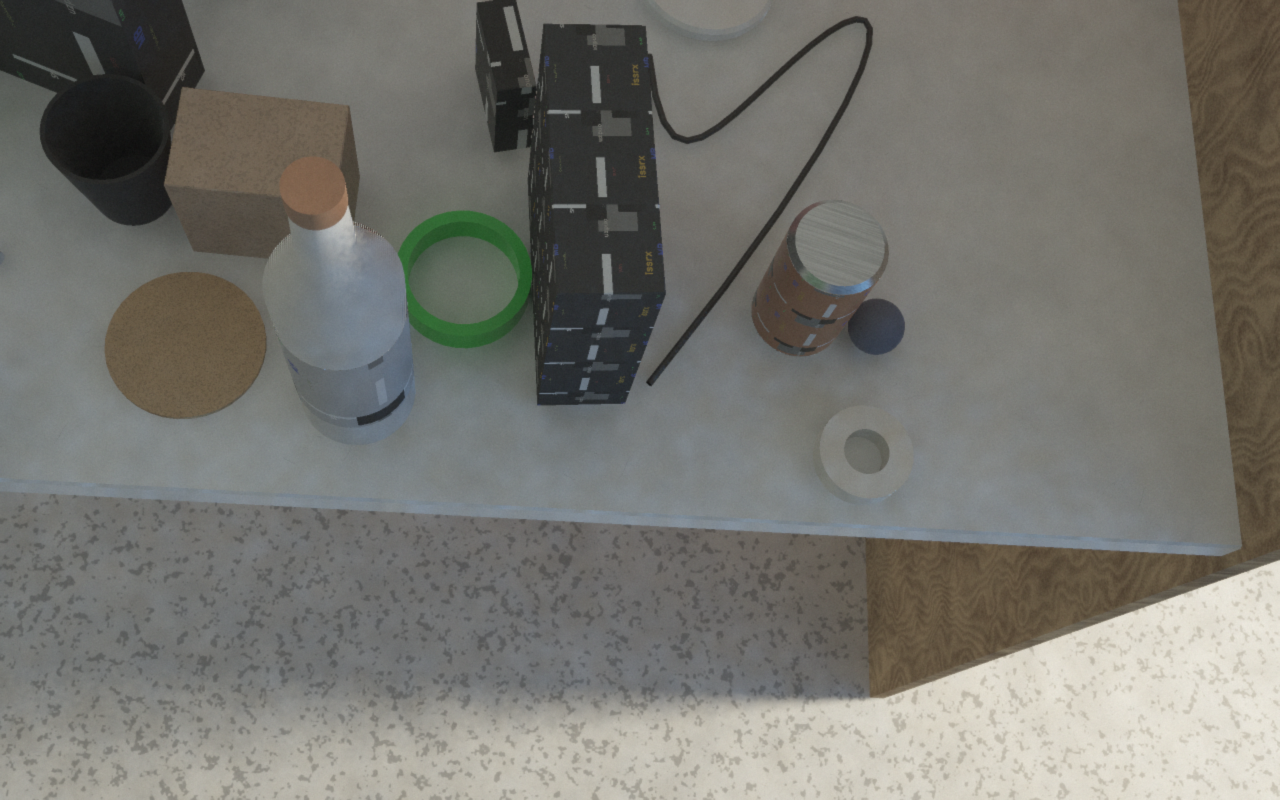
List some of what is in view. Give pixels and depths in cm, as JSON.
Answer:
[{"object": "bottle", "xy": [339, 310], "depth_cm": 70.5}]

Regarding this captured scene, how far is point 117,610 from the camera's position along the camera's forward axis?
1737 millimetres

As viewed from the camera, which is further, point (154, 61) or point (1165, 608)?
point (1165, 608)

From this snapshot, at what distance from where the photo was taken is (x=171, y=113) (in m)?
0.94

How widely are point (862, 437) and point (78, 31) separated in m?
0.58

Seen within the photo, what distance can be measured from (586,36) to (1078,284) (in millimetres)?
437

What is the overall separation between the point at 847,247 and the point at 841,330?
101 millimetres

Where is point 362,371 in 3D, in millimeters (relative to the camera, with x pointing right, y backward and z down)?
(-158, -769, -16)

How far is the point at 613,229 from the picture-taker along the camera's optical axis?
0.75 m

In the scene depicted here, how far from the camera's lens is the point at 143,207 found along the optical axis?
35.45 inches

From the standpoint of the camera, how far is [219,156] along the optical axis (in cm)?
84.4

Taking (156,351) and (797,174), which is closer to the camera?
(156,351)

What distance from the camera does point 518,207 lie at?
3.178 feet

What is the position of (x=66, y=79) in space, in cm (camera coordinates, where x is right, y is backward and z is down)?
(-39.2, -92.4, -21.9)

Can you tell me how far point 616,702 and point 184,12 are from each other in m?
1.13

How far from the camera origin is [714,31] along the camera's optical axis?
102.0cm

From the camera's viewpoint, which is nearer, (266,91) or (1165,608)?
(266,91)

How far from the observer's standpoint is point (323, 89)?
979 millimetres
